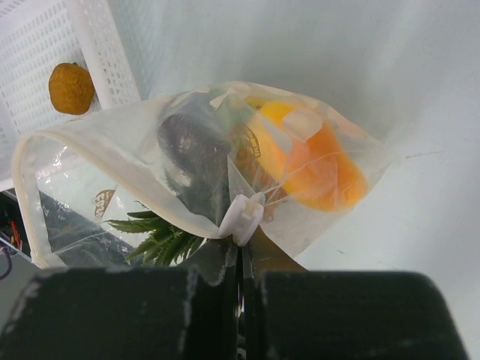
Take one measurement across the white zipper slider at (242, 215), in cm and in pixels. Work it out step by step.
Physical size ≈ 1.3 cm
Edge pixels: (228, 209), (259, 224)
Apparent size = √((259 - 228)² + (224 - 209)²) = 34 px
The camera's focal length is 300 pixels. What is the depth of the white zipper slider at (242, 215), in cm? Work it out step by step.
Distance from the camera = focal length · physical size / apparent size = 300 · 1.3 / 34 = 11.5 cm
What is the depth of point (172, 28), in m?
0.362
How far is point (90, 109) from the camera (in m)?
0.421
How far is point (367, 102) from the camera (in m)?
0.311
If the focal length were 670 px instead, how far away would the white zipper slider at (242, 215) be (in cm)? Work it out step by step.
Distance from the camera = focal length · physical size / apparent size = 670 · 1.3 / 34 = 25.6 cm
